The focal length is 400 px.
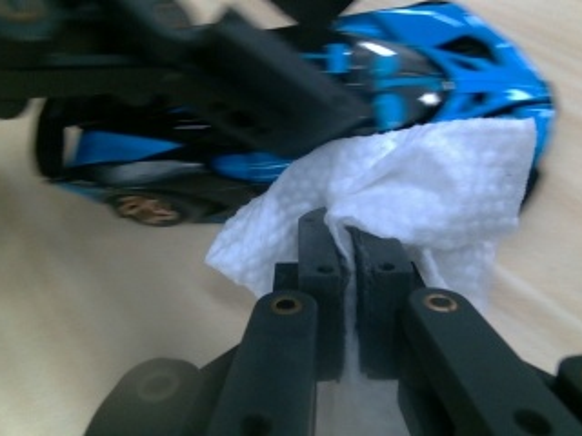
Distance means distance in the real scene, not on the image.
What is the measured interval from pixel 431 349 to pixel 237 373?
0.03 metres

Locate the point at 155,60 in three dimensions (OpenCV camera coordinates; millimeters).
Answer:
(-23, -27, 68)

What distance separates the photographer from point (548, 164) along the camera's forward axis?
11.9cm

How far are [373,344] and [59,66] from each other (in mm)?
69

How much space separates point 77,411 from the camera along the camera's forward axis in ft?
0.36

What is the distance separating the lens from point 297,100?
79 mm

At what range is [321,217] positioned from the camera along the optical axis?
3.44 inches

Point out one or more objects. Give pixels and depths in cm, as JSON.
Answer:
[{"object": "car", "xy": [242, 166], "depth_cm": 10.8}, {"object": "white wipe", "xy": [411, 198], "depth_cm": 7.6}]

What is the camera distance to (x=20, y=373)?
0.385ft

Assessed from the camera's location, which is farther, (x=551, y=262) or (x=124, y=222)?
(x=124, y=222)

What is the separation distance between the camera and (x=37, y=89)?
6.5cm

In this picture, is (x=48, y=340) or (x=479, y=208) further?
(x=48, y=340)

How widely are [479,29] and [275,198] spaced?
8.6 cm

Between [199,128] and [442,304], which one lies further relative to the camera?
[199,128]

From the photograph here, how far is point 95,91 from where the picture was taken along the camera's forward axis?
68 millimetres

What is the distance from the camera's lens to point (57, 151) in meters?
0.11

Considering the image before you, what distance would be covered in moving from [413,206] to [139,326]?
0.286ft

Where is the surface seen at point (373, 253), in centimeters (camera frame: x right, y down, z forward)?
(1.5, 0.6, 7.1)
